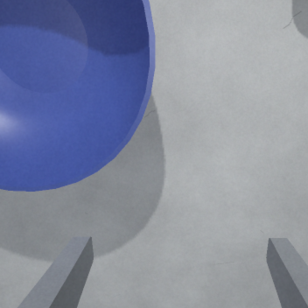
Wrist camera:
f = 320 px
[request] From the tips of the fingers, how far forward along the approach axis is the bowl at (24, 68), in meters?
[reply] 0.119
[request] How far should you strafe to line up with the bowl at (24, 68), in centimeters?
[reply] left by 10.7
